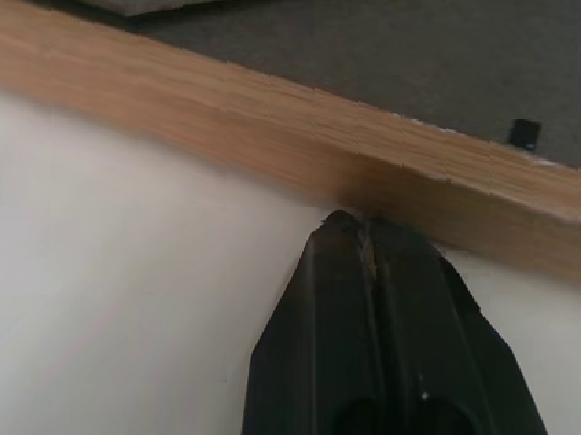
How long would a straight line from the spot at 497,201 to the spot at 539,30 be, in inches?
1.6 inches

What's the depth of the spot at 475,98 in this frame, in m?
0.091 meters

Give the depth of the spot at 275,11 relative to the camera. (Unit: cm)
9.7 centimeters

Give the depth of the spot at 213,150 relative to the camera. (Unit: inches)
3.8 inches

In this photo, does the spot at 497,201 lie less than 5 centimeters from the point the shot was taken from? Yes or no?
no

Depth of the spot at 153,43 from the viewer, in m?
0.090 meters

